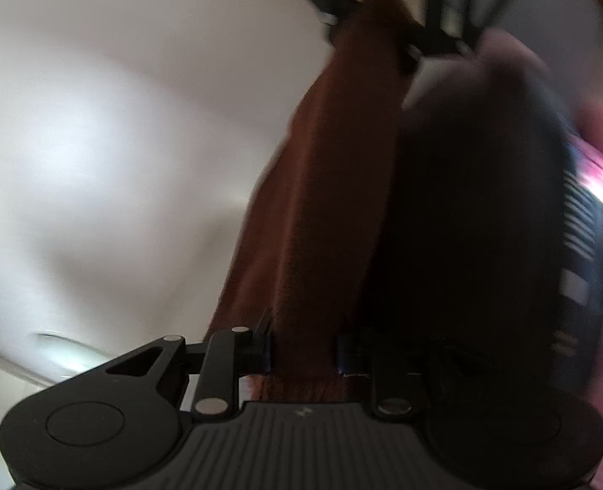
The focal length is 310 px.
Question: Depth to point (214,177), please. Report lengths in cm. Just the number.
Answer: 72.8

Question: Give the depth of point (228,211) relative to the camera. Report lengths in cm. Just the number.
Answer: 79.2

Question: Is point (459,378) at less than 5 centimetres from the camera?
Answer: Nope.

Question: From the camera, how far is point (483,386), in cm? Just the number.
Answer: 6.0

